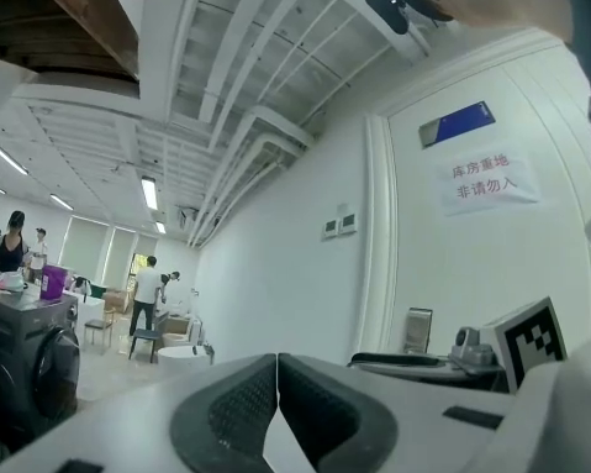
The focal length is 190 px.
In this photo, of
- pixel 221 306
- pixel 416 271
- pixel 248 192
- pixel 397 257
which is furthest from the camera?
pixel 248 192

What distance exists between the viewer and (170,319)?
2.388m

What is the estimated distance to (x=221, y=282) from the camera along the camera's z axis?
237.1cm

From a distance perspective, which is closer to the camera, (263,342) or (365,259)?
(365,259)

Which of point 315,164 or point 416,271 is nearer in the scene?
point 416,271

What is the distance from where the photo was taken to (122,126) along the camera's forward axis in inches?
50.81

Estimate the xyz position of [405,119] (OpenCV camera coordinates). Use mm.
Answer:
(502, -540, 748)

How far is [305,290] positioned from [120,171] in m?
2.939

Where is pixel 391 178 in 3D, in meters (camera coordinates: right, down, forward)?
(0.395, -0.244, 0.737)

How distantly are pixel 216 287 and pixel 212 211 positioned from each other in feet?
3.736

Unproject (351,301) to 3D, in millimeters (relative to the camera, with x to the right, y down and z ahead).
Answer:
(226, 255, 706)

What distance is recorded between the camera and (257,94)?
1312 mm

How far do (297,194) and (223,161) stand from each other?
0.831 meters

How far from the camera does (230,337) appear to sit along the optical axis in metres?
1.591

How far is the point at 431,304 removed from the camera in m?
0.475

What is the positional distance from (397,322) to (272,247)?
3.434 feet

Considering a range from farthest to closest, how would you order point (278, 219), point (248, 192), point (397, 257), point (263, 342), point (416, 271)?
point (248, 192), point (278, 219), point (263, 342), point (397, 257), point (416, 271)

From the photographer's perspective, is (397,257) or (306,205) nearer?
(397,257)

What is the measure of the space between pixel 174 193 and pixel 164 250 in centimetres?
156.3

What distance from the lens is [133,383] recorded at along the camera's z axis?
3.911 ft

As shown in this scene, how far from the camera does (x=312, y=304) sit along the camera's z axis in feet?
2.857

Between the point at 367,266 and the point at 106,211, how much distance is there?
4867 millimetres

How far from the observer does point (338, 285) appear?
0.786 m
